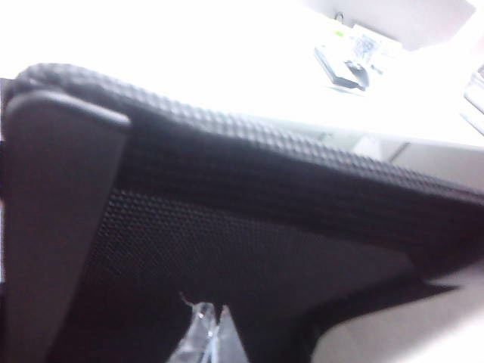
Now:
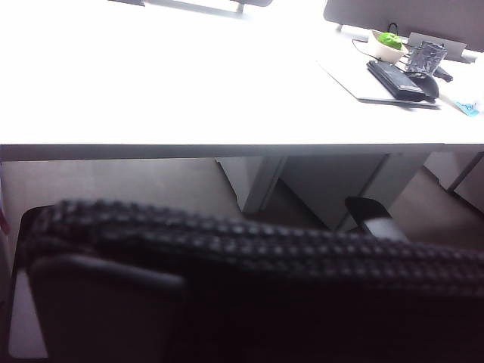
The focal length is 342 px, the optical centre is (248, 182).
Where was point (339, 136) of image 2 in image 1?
[279, 111]
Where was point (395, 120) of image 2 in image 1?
[330, 104]
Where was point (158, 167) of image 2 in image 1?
hidden
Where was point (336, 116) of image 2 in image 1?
[278, 93]
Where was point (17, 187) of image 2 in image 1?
out of view
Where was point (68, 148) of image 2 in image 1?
out of view
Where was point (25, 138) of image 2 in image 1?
out of view
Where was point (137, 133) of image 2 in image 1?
hidden
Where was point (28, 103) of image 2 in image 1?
out of view
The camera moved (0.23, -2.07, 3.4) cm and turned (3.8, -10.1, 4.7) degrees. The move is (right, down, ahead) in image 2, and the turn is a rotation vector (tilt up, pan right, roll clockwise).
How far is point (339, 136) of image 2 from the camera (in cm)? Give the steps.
Same point in image 1: (279, 111)
Lens distortion: small
Corrected for the turn = (279, 111) rotated by (-3.8, 10.1, -4.7) degrees = (335, 128)
Parallax in y = 128 - 136 = -8 px, too small to triangulate
Estimated depth ~ 63.9 cm
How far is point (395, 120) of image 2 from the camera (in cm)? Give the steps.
Same point in image 1: (330, 104)
Lens distortion: small
Corrected for the turn = (330, 104) rotated by (-3.8, 10.1, -4.7) degrees = (389, 114)
Parallax in x = 389 - 395 = -6 px, too small to triangulate
Estimated depth ~ 77.8 cm
